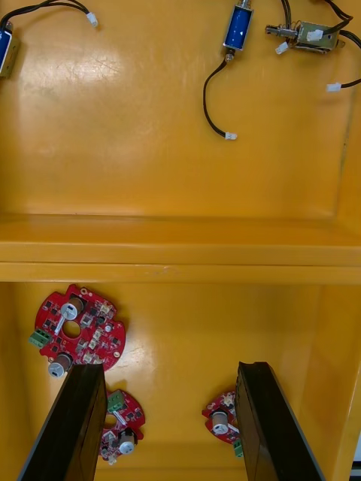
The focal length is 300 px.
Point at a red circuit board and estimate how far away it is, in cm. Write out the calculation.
Location: (107, 349)
Edges: (36, 319), (125, 332)
Size in the image = sqrt((125 - 36)**2 + (332 - 319)**2) = 90 px
Actual size ~ 8.9 cm
Distance = focal length * actual size / size in the image = 300 * 8.9 / 90 = 29.7 cm
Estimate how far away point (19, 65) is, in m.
0.229
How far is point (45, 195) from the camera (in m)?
0.258
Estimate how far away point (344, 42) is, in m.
0.227
